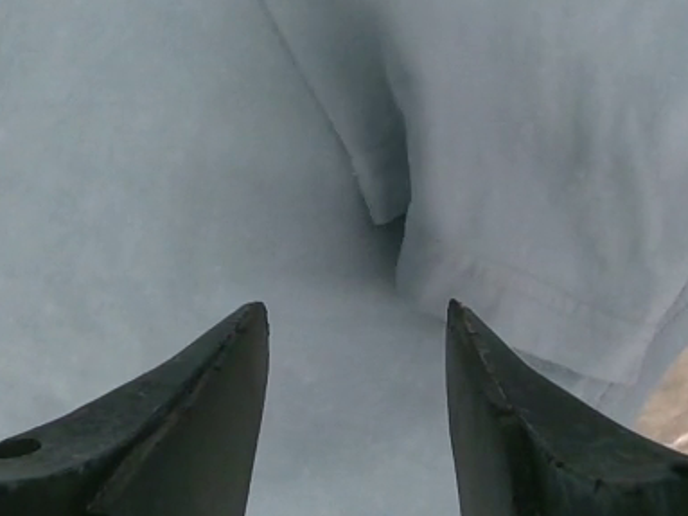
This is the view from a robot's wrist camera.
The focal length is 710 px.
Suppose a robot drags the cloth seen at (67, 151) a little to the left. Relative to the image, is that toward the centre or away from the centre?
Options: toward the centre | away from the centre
away from the centre

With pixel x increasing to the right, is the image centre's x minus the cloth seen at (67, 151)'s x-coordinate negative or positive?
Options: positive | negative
positive

